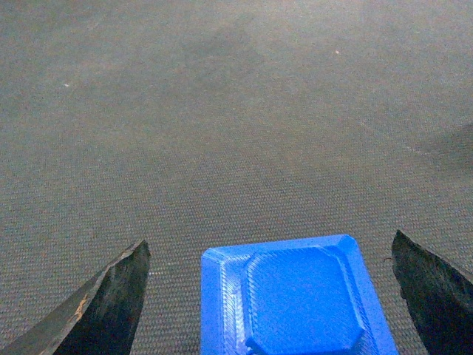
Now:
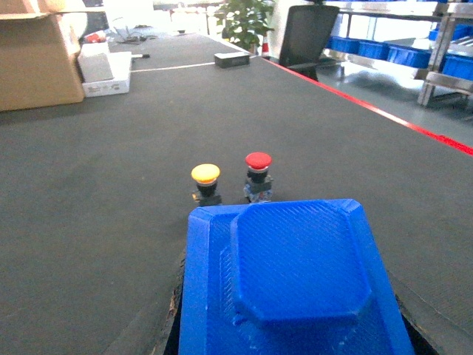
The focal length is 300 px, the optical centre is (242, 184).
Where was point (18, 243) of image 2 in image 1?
[151, 131]
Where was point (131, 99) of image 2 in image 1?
out of view
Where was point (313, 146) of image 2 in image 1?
out of view
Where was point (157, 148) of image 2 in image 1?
[340, 12]
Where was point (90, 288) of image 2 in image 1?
hidden
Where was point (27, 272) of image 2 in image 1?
[172, 187]
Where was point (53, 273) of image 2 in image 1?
[218, 198]
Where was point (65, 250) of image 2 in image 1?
[231, 156]
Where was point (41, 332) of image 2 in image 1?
hidden
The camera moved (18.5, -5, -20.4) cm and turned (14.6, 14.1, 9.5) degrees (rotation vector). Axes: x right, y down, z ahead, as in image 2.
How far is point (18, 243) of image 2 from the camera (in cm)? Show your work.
Match in image 1: (151, 131)
Lens distortion: small
Without the rotation = (151, 131) rotated by (-14.6, -14.1, -9.5) degrees = (61, 231)
Disparity in x = 61 − 18 = 43 px
Pixels from centre = 61 − 242 = -181 px
Depth = (focal length × move right − pixels from centre × move ahead) / disparity = (300 × 18.5 − (-181) × (-20.4)) / 43 = (5550 − 3692.4) / 43 = 1857.6 / 43 = 43.2 cm
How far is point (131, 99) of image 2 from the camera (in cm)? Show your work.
Match in image 1: out of view, so can't triangulate
Estimated depth ≈ 96.1 cm
